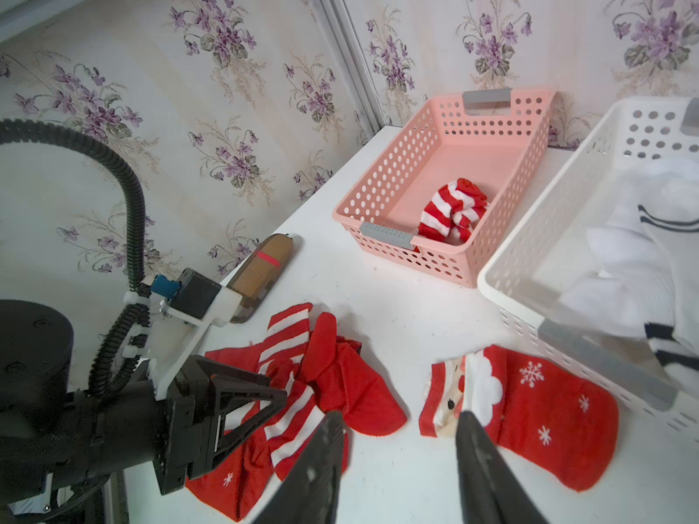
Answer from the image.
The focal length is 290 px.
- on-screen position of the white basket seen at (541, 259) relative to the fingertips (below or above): Above.
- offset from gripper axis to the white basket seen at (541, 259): Right by 16.7 centimetres and down by 6.2 centimetres.
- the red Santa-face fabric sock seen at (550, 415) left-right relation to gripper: Right.
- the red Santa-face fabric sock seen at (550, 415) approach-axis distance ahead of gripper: 10.4 centimetres.
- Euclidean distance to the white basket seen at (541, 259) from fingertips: 30.1 centimetres.
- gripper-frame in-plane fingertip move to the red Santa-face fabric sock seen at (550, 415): Right by 12.9 centimetres and down by 13.0 centimetres.
